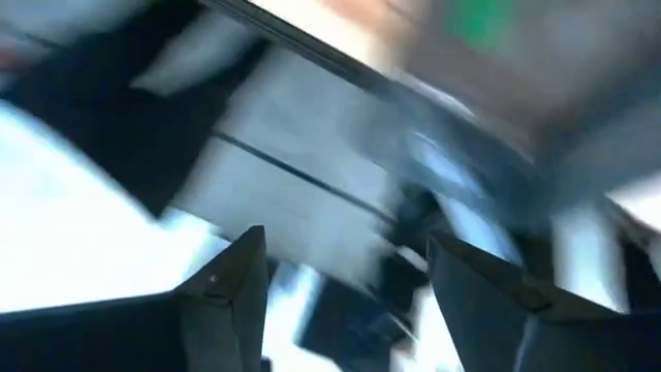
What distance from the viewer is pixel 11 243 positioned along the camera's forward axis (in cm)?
49.1

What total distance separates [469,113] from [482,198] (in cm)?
6.3

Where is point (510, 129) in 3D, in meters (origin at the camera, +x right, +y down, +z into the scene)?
(0.124, -0.041, 0.239)

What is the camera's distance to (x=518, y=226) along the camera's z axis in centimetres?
21.7

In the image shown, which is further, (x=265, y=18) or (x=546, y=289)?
(x=265, y=18)

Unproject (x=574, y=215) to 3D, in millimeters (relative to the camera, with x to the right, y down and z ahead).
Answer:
(152, 18, 213)

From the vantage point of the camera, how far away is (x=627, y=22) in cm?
17.6

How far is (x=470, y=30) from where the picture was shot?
206 millimetres

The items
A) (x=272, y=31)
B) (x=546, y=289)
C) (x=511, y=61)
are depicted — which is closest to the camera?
(x=546, y=289)

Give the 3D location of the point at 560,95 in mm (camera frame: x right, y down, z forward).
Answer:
(145, -60, 216)

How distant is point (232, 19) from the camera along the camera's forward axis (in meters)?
0.263

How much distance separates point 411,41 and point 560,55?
89 millimetres

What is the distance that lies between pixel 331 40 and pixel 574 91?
16.6cm

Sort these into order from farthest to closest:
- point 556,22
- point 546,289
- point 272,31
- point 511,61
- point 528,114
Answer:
point 272,31
point 528,114
point 511,61
point 556,22
point 546,289

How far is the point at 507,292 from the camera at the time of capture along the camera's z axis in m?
0.065

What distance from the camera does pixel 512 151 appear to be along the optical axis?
0.230m

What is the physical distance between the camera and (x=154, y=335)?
41 millimetres

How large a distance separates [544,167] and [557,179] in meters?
0.010

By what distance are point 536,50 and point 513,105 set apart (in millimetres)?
41

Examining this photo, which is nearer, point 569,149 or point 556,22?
point 556,22

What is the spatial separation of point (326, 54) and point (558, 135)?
179 millimetres

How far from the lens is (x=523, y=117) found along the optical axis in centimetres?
23.5
